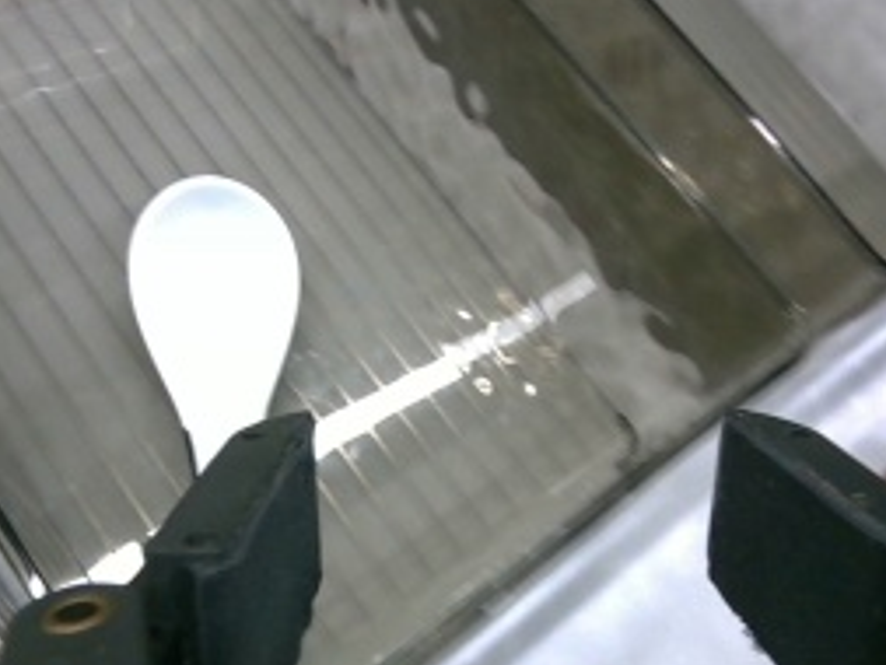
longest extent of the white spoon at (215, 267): 6.2 cm.
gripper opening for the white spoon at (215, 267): 4.2 cm.
